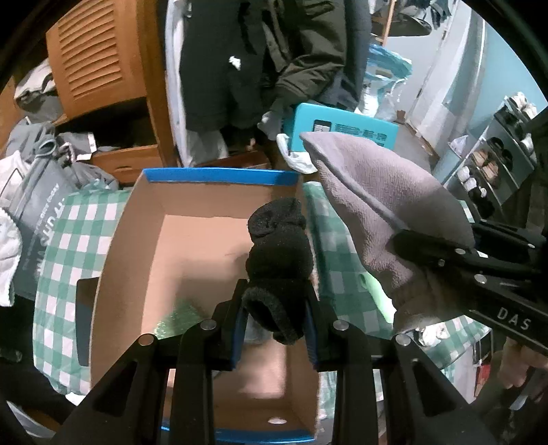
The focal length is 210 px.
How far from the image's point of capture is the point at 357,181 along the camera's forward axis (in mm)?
145

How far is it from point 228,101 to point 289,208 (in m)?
0.490

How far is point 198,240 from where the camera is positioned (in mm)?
322

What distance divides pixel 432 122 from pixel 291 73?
1.628 m

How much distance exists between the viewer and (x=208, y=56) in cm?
35.5

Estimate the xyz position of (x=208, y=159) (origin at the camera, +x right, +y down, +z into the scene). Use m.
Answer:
(-0.248, -0.276, 0.753)

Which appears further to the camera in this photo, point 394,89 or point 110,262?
point 394,89

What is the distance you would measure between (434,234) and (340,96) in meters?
0.541

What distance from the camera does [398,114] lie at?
145.0 centimetres

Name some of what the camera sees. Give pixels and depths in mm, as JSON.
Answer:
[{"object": "black rolled sock", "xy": [279, 260], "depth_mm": 109}, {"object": "open cardboard box", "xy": [192, 246], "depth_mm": 316}, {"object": "green glittery scrap", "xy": [175, 320], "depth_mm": 241}]

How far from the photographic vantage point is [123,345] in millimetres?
186

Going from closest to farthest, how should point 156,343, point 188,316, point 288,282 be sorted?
point 156,343 → point 288,282 → point 188,316

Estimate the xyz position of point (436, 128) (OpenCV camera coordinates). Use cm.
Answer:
(138.2, -86.6, 120.9)

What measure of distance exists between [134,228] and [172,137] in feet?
2.005

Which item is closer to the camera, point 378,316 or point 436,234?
point 436,234

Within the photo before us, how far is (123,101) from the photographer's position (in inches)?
17.56

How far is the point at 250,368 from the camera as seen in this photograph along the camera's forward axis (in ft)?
0.767

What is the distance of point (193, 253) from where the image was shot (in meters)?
0.311
